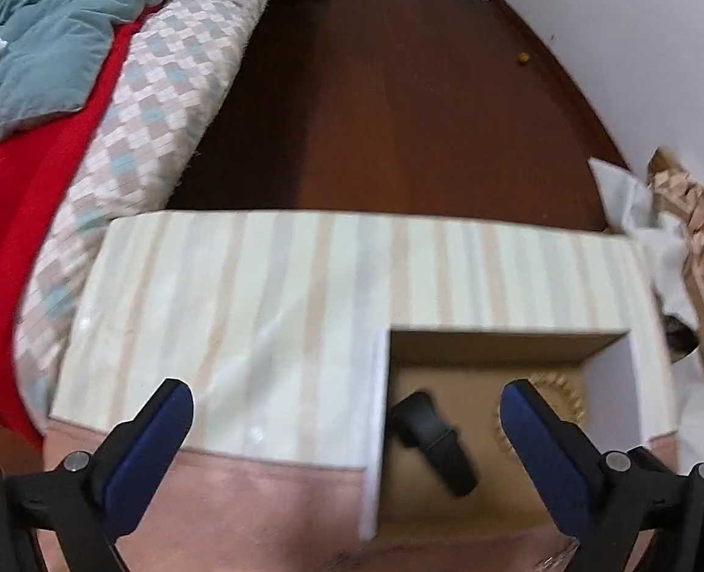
Operator: need distance point <501, 228> to point <318, 490>
In cm, please. Number only.
Robot: 27.4
Operator: Estimate how far from the lens point <453, 448> is. In cm, please. Number only.
Robot: 20.4
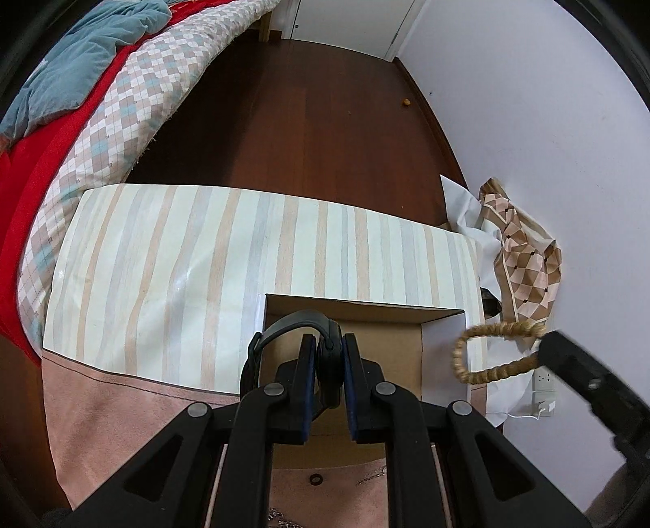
Operator: need distance point <435, 355> to point <193, 155>
In cm, please. Number only.
Robot: 95.7
Operator: Estimate how far from the lens point <193, 155> is. In cm, please. Number only.
Robot: 75.0
